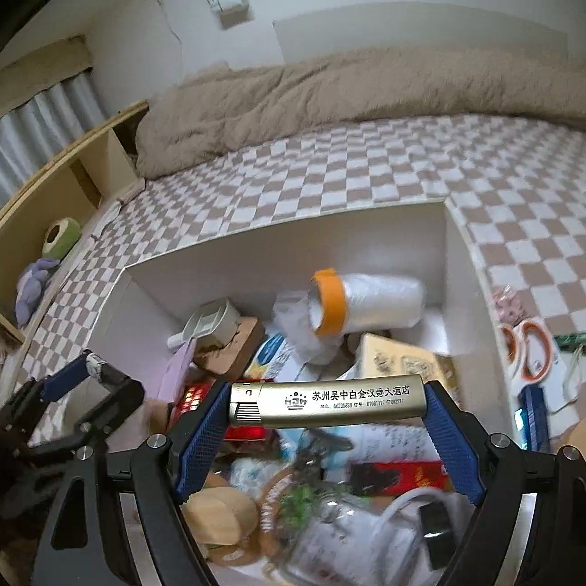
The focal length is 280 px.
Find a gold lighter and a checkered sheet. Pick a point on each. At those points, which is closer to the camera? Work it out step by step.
Gold lighter: at (328, 404), depth ≈ 10.5 cm
Checkered sheet: at (416, 180), depth ≈ 39.1 cm
Comparison: 10.5 < 39.1
Closer to the camera: gold lighter
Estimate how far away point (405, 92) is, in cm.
54.0
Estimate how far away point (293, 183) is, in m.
0.470
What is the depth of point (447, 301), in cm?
20.5
